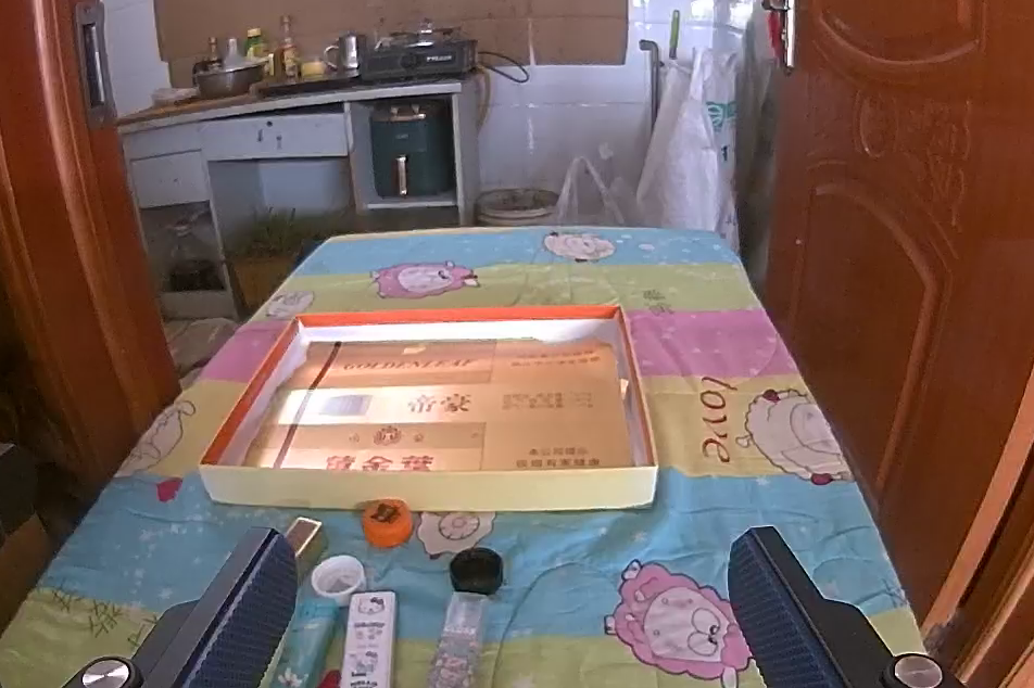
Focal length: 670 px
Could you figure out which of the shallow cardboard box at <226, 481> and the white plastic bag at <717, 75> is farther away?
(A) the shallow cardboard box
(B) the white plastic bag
B
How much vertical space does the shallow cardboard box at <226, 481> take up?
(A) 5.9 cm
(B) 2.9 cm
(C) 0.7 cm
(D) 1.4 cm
B
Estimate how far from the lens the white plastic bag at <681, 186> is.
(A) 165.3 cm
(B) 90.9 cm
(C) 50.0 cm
A
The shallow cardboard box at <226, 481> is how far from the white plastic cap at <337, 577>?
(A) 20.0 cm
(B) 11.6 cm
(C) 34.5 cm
B
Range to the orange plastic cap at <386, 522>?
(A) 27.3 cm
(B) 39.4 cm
B
